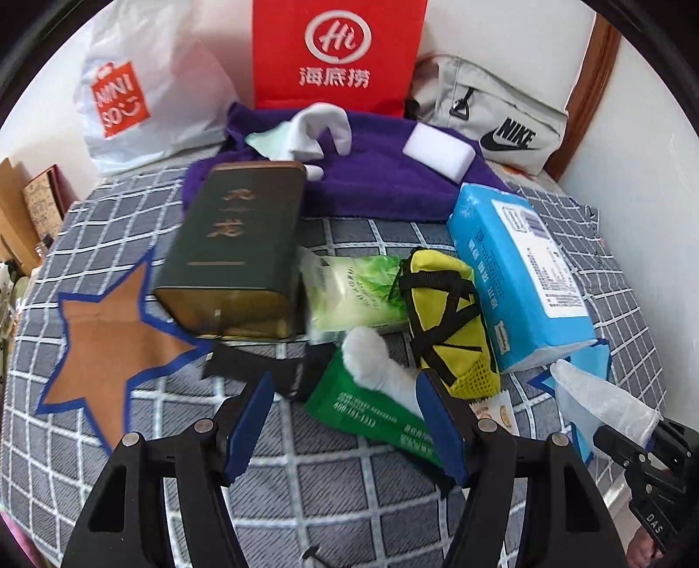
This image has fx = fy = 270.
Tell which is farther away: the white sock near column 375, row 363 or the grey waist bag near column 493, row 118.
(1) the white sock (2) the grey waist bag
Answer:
(2) the grey waist bag
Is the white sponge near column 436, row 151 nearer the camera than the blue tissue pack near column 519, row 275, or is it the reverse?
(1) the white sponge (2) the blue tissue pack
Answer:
(2) the blue tissue pack
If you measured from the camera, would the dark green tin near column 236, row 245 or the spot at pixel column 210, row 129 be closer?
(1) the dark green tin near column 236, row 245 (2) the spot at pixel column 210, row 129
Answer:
(1) the dark green tin near column 236, row 245
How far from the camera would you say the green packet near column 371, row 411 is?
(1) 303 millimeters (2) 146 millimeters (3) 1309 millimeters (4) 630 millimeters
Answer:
(2) 146 millimeters
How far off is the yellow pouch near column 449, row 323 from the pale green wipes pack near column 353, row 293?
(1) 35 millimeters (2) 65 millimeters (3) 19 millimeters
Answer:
(2) 65 millimeters
